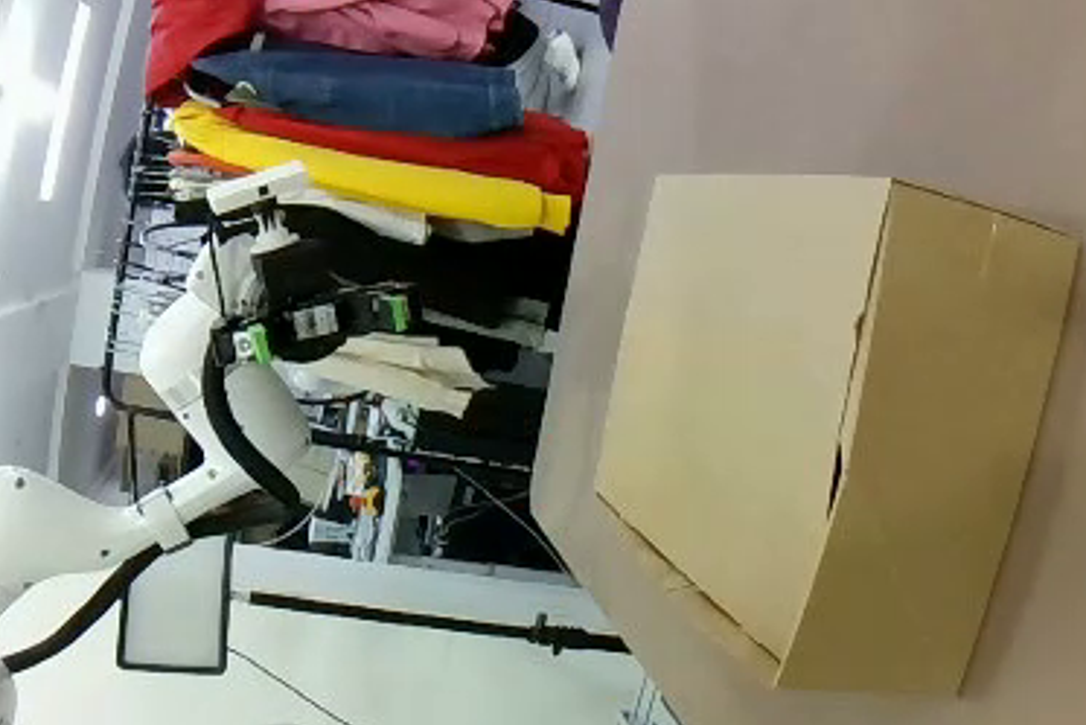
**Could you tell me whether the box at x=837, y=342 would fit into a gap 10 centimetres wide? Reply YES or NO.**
NO

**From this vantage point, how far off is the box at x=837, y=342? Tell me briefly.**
Around 34.5 centimetres.

